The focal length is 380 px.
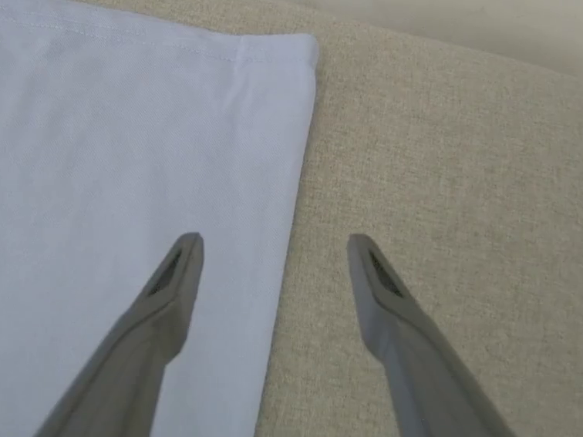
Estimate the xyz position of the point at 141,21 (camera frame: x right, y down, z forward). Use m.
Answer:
(-0.094, -0.123, 0.226)

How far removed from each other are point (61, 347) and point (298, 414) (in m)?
0.118

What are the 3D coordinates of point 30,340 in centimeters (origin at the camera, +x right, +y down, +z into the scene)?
(-12.5, 5.9, 17.8)

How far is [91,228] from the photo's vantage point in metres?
0.190

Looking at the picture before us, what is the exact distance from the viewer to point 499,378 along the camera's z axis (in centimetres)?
20.2

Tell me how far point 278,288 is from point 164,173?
0.086 meters

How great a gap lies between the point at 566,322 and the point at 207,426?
0.645ft

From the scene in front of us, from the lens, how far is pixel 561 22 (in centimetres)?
33.5

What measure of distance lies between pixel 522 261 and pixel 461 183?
5.4cm

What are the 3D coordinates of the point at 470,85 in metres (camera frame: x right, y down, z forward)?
(0.116, -0.086, 0.244)

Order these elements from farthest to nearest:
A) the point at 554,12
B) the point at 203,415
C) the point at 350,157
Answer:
the point at 554,12 → the point at 350,157 → the point at 203,415

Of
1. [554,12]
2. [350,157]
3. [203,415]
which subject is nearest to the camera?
[203,415]

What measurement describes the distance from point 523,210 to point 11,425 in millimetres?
289

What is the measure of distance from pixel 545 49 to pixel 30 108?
44.7 cm

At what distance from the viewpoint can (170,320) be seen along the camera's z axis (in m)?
0.080

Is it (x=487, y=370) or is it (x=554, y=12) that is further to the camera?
(x=554, y=12)

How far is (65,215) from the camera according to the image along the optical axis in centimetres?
19.0

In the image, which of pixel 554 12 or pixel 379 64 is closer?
pixel 379 64

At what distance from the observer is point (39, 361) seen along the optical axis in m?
0.176

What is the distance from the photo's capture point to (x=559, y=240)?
0.223 meters

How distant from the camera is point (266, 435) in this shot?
0.603 feet

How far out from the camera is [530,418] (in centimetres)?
20.1

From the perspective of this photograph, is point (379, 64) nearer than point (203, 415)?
No
